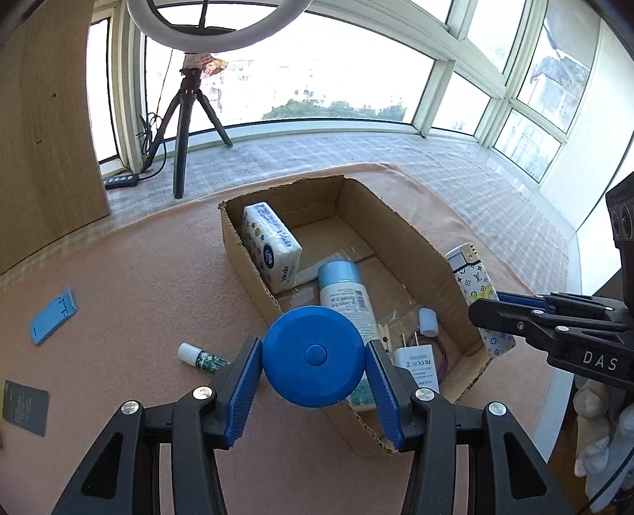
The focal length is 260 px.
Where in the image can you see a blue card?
(54, 317)

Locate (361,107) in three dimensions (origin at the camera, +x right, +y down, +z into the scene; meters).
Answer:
(0.132, -0.449, 0.663)

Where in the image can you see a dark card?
(25, 407)

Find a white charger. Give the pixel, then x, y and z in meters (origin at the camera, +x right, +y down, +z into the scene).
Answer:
(417, 361), at (0.086, 0.087, 0.194)

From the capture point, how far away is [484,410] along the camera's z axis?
6.2 cm

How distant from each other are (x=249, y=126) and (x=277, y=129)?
0.06 m

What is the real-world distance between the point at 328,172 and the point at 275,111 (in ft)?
0.81

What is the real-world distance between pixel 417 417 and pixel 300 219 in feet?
0.90

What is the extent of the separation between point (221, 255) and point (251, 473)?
222mm

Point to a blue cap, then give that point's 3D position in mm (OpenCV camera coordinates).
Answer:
(339,273), at (22, 15, 245)

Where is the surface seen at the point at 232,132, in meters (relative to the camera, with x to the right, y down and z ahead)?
(-0.178, -0.268, 0.480)

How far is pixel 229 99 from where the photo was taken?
449mm

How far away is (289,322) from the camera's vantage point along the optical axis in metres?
0.12

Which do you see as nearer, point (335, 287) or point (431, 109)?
point (335, 287)

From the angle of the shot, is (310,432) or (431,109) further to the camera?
(431,109)

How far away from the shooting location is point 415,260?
0.27 m

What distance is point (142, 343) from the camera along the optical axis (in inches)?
7.35

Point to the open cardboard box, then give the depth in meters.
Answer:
[413,234], 0.266 meters

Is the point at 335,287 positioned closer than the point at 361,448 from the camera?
No

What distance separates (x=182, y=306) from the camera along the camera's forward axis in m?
0.22

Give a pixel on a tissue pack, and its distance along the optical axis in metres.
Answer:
[271,244], 0.215 metres

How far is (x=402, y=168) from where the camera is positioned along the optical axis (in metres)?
0.55

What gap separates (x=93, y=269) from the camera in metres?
0.22
